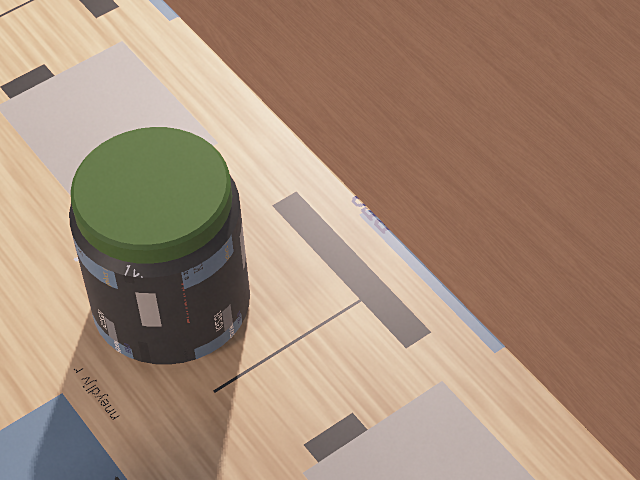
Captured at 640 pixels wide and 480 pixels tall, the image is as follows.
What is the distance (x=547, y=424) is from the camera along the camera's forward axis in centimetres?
82.9

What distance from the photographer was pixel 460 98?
7.208 feet

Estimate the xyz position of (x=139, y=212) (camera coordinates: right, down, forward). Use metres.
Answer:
(-0.091, -0.014, 0.789)

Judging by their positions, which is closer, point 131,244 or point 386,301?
point 131,244

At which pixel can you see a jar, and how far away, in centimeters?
[160,244], 77.7 centimeters

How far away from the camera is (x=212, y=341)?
0.849 m

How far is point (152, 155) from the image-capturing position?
81.2 centimetres

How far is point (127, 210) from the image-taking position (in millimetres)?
790

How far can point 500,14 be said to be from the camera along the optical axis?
2.297 metres

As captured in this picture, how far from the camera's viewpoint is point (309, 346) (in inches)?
34.00

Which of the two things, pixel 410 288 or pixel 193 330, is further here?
pixel 410 288

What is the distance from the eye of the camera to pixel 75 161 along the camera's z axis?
95.2 cm

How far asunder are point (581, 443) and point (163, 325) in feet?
0.749

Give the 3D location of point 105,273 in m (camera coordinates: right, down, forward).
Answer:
(-0.109, 0.017, 0.797)

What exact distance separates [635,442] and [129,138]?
1.172 metres

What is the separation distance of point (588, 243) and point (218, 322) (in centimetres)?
126.0

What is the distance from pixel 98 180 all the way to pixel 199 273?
0.232 ft

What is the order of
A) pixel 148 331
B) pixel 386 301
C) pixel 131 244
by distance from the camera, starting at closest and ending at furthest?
pixel 131 244 → pixel 148 331 → pixel 386 301
